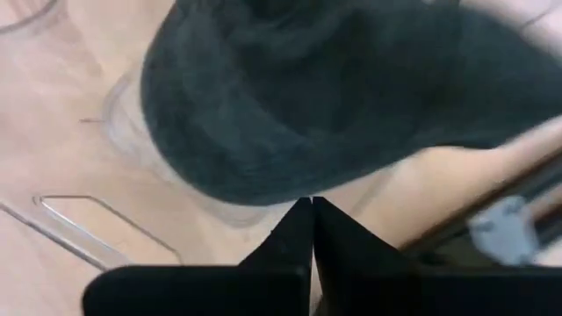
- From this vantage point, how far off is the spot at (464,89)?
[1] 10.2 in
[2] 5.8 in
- 1
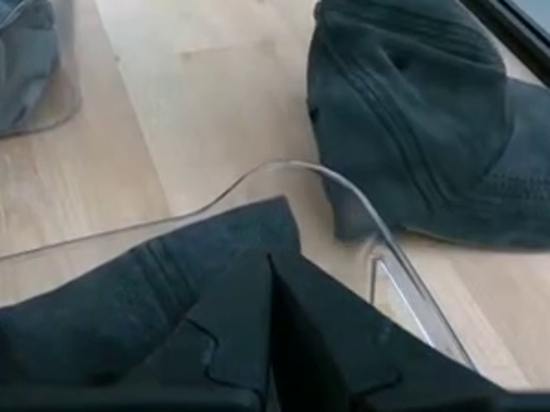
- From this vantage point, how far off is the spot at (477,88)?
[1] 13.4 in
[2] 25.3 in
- 1
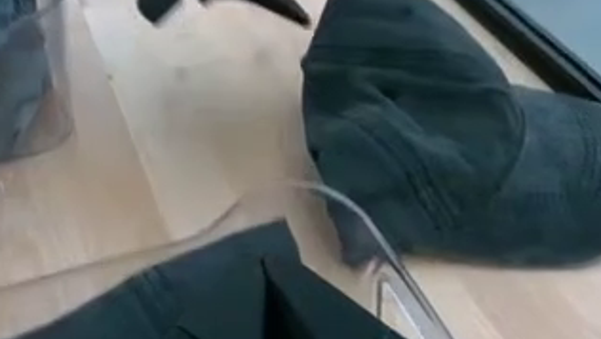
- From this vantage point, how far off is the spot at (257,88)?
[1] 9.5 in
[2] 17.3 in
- 2
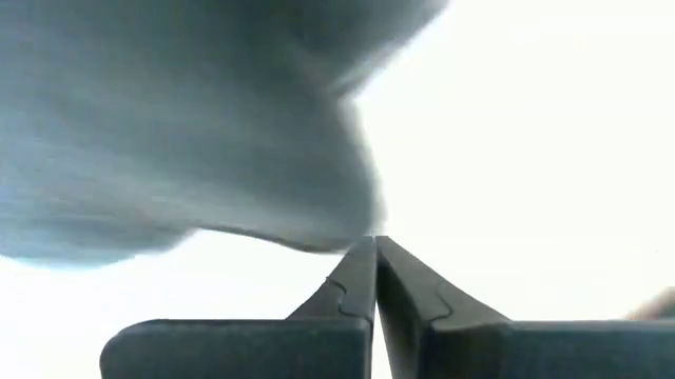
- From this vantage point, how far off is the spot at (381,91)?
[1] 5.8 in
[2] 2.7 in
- 1
